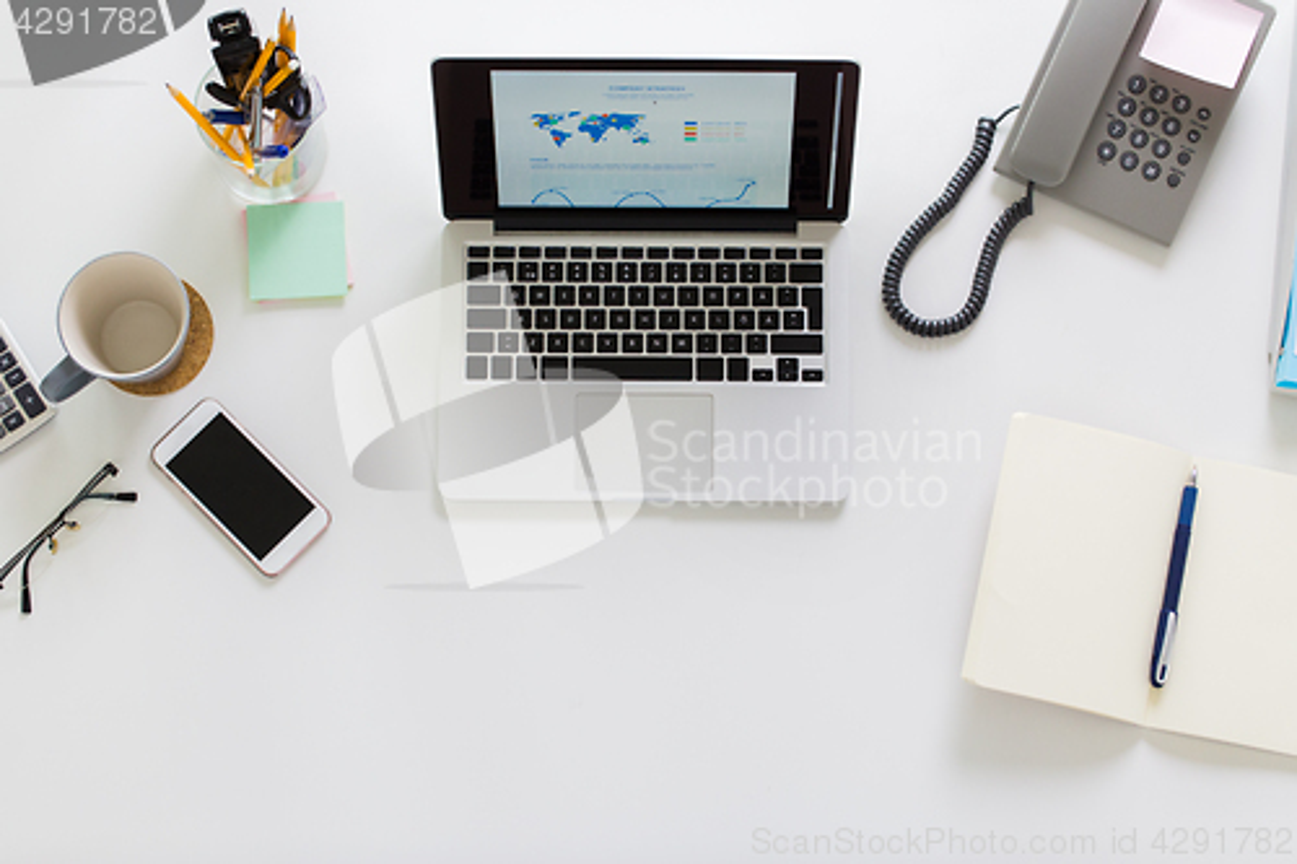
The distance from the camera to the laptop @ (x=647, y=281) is 36.0 inches.
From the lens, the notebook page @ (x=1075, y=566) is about 34.7 inches away.
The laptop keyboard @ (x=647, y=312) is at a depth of 35.8 inches.
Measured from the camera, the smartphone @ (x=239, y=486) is 35.7 inches away.
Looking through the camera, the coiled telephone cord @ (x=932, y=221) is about 36.4 inches away.
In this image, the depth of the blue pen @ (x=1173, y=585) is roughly 34.5 inches.
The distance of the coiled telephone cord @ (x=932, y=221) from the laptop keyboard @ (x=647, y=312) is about 9.1 inches.
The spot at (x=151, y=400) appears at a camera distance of 36.1 inches.
